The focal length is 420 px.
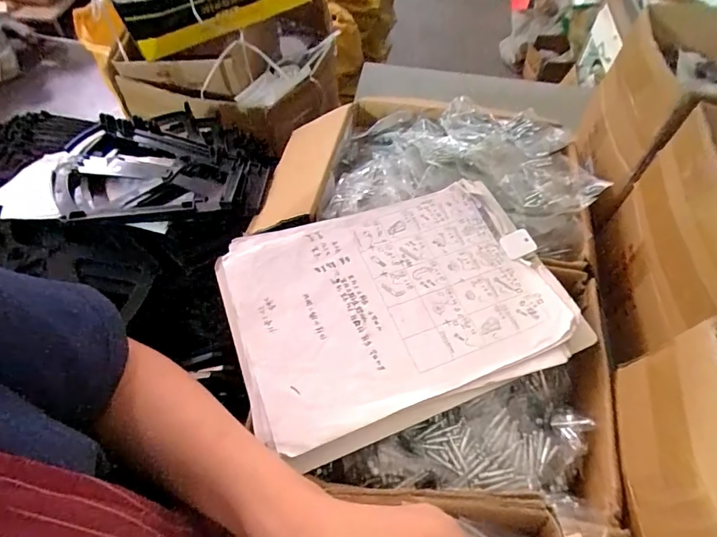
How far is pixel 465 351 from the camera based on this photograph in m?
0.397

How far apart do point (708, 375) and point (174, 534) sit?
1.176 feet

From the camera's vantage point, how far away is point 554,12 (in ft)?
7.140

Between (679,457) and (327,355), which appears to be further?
(327,355)

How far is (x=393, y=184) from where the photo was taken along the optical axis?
534 millimetres

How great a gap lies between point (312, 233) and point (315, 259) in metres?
0.030

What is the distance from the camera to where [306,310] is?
1.371 feet

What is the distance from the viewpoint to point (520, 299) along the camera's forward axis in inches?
16.73

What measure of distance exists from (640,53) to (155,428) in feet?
2.222

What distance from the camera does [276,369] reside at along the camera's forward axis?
381 millimetres

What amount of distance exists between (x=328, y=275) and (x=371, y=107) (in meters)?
0.335

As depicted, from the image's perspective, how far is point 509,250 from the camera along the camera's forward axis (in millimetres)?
457

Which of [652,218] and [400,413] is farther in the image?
[652,218]

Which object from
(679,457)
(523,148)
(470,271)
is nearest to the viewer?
(679,457)

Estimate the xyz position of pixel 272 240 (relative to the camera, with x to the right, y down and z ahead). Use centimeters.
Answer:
(-9.2, -3.0, 45.9)

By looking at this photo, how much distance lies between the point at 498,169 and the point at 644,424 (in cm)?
33.9

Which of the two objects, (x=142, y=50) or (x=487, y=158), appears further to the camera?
(x=142, y=50)

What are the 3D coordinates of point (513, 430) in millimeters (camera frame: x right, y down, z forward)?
(144, 151, 394)

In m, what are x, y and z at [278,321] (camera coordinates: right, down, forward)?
(-0.076, 0.051, 0.410)

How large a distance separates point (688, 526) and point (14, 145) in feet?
4.649

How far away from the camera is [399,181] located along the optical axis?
531mm

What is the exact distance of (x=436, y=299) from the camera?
42.6 centimetres

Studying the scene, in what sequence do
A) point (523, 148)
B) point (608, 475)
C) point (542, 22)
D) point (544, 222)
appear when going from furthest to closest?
point (542, 22) > point (523, 148) > point (544, 222) > point (608, 475)
